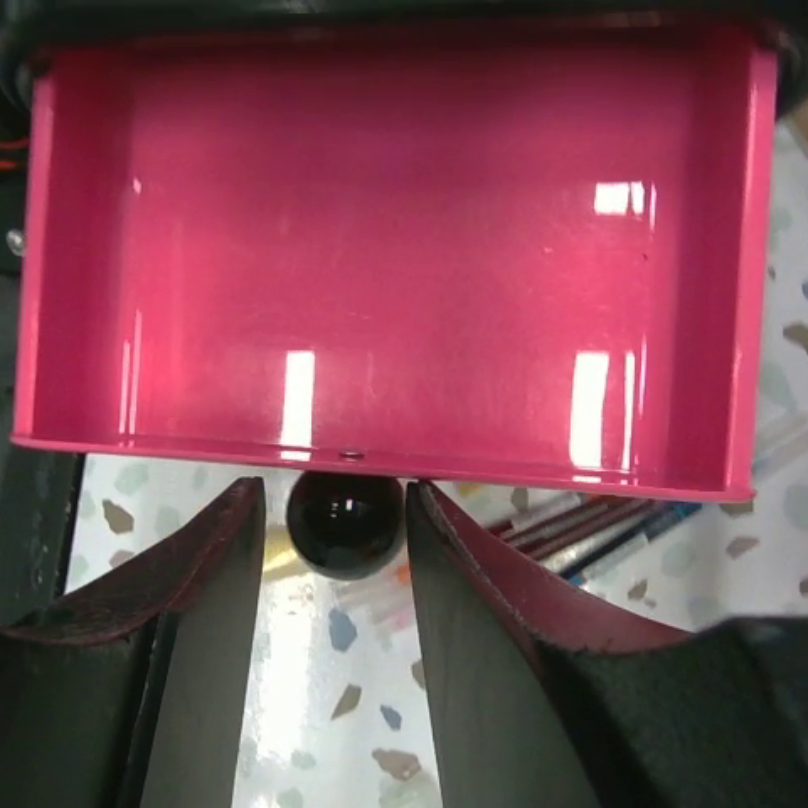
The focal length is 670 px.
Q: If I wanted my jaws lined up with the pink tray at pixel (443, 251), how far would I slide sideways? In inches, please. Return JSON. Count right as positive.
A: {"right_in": 1.1}
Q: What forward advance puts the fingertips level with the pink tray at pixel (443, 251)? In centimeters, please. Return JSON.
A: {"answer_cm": 6.3}
